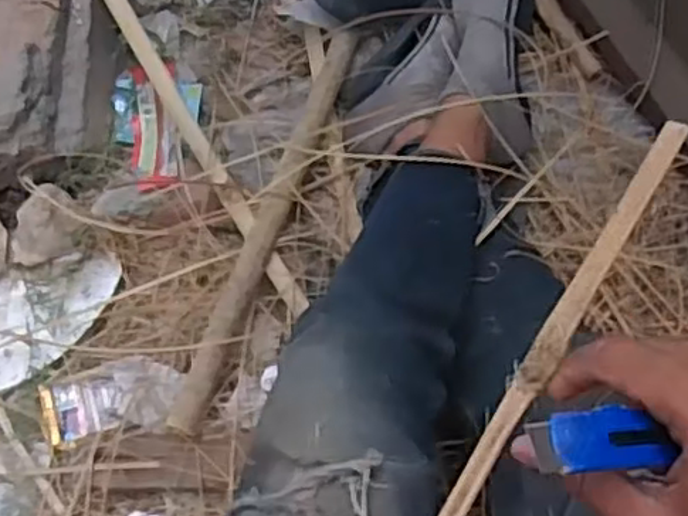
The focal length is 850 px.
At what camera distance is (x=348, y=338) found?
575 mm

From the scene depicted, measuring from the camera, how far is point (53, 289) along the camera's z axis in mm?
942

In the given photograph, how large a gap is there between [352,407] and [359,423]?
0.039ft

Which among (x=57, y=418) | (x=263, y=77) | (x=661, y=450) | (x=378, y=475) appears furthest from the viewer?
(x=263, y=77)

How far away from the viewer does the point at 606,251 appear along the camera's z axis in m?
0.403

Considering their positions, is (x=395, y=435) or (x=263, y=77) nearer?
(x=395, y=435)

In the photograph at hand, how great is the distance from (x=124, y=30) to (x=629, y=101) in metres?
0.583

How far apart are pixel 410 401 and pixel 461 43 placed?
0.517 m

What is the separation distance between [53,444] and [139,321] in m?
0.153

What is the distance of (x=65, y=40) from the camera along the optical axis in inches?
38.07

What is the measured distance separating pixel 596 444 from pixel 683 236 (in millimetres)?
642

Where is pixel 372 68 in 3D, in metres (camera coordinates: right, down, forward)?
(0.034, -0.231, 1.026)

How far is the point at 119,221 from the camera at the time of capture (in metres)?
0.927

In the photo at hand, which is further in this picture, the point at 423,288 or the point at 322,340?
the point at 423,288

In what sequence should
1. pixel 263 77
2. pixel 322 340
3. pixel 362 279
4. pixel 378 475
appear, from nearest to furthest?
pixel 378 475 < pixel 322 340 < pixel 362 279 < pixel 263 77

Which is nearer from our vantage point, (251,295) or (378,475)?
(378,475)

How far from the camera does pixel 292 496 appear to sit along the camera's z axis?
0.516m

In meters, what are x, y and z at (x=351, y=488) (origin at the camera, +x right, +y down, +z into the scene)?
(0.004, 0.137, 0.509)

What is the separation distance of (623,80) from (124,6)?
587mm

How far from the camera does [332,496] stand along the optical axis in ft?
1.680

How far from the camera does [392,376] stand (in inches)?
22.42

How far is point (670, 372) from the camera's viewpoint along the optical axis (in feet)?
1.052

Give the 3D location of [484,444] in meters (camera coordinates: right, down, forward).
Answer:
(0.062, 0.083, 0.382)
